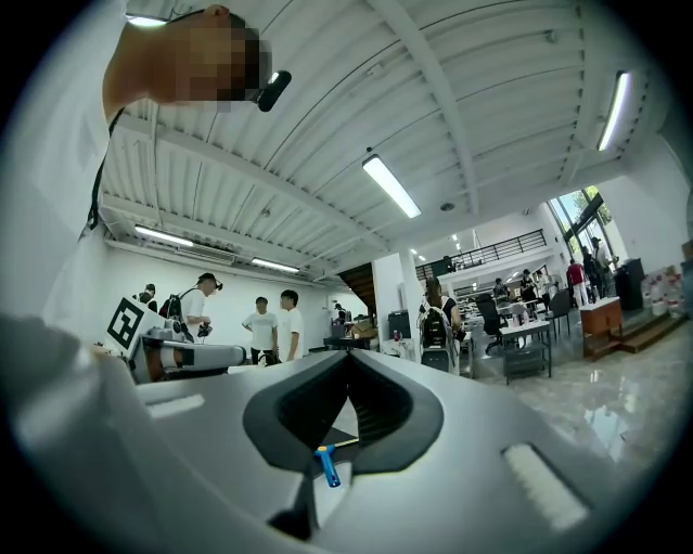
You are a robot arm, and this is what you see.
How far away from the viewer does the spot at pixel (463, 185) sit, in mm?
About 1963 mm

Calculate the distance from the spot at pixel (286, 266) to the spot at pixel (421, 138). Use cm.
About 362 cm

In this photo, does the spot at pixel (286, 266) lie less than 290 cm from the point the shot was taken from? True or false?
False

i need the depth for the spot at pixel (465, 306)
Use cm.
About 636 cm

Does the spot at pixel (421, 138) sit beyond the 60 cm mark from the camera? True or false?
True

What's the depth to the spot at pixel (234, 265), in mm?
About 3921 mm

